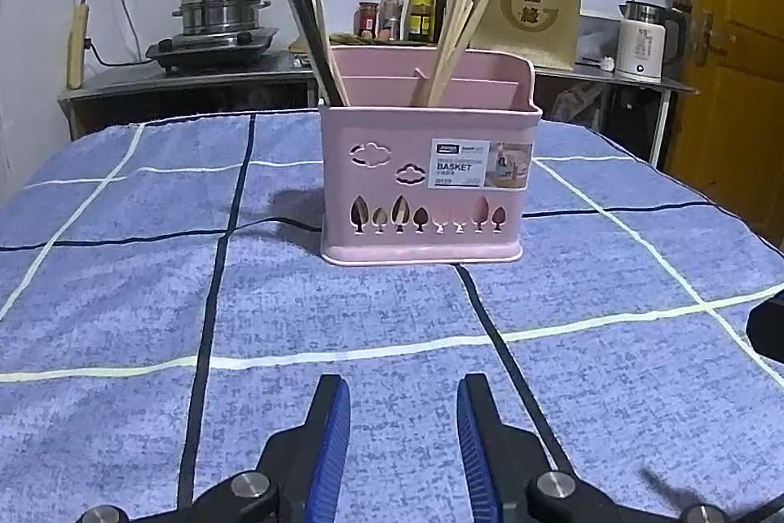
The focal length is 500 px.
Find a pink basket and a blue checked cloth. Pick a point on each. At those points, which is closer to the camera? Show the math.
Pink basket: at (415, 183), depth ≈ 32.7 cm
Blue checked cloth: at (148, 312), depth ≈ 27.6 cm
Comparison: 27.6 < 32.7
Closer: blue checked cloth
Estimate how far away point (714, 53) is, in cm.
131.8
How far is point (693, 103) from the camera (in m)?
1.392
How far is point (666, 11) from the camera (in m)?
1.194
